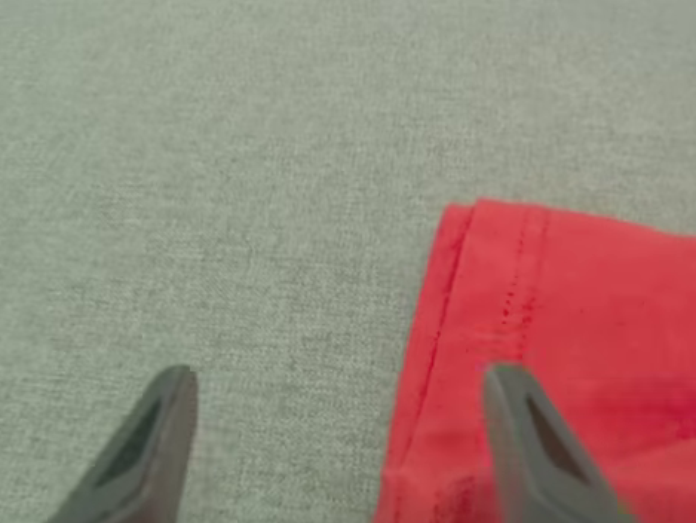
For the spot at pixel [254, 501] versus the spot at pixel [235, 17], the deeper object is the spot at pixel [235, 17].
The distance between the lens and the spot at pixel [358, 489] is 0.140 m.
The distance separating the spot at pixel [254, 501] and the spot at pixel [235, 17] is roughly 0.203 m.
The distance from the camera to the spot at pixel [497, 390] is 0.099 m.
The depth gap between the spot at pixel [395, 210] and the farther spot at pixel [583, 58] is 0.058 m.
